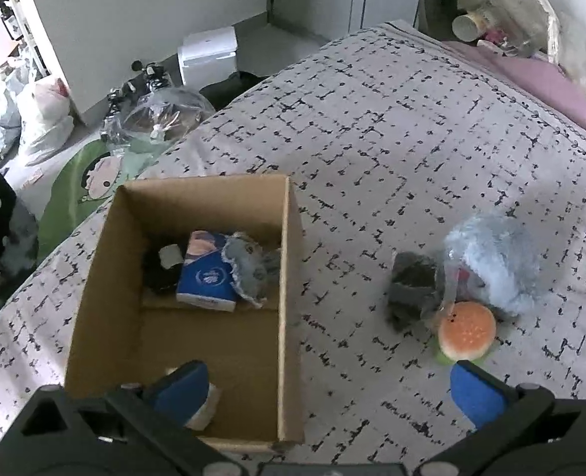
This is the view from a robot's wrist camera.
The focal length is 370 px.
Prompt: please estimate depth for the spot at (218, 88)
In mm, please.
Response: 1137 mm.

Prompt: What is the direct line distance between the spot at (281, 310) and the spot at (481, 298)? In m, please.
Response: 0.182 m.

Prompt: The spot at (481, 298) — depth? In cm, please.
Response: 28.8 cm.

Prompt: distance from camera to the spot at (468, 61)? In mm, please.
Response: 527 mm.

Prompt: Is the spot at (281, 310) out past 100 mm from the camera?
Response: Yes.

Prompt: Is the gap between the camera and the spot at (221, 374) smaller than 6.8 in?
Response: No.

